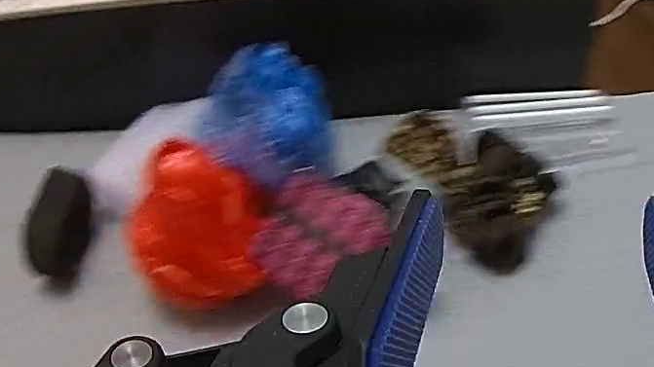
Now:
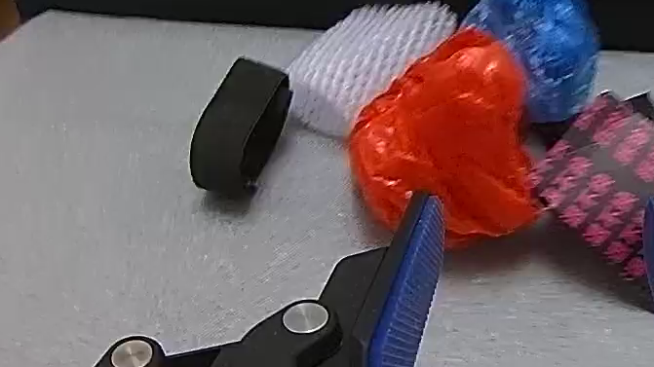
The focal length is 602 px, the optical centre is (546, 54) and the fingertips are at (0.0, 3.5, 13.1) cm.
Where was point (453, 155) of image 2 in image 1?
[181, 236]
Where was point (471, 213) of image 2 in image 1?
[210, 279]
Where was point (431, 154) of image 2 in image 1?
[171, 236]
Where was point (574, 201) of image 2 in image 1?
[284, 265]
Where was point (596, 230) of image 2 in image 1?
[307, 287]
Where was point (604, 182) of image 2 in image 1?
[308, 247]
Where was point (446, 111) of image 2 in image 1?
[167, 204]
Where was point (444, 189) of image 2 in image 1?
[185, 262]
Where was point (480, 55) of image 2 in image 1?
[182, 157]
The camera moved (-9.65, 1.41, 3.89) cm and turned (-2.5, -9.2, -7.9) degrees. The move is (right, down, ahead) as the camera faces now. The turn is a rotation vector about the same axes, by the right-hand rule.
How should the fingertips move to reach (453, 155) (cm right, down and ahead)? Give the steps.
Match in image 1: (181, 236)
Lens distortion: too large to triangulate
Depth ≈ 20.1 cm
Right of the camera = (x − centre x) × depth ÷ focal length = (453 − 546) × 20.1 ÷ 602 = -3.1 cm
Down from the camera = (y − centre y) × depth ÷ focal length = (155 − 54) × 20.1 ÷ 602 = 3.4 cm
From the fingertips = (right, down, depth) − fingertips = (-3.1, 3.4, 20.1) − (0.0, 3.5, 13.1) = (-3.1, -0.1, 7.0) cm
Would the fingertips close on that exact spot? no
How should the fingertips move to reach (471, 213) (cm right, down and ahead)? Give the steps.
Match in image 1: (210, 279)
Lens distortion: too large to triangulate
Depth ≈ 21.0 cm
Right of the camera ≈ -2.7 cm
Down from the camera ≈ 5.7 cm
From the fingertips = (right, down, depth) − fingertips = (-2.7, 5.7, 21.0) − (0.0, 3.5, 13.1) = (-2.7, 2.2, 7.9) cm
Would the fingertips close on that exact spot? no
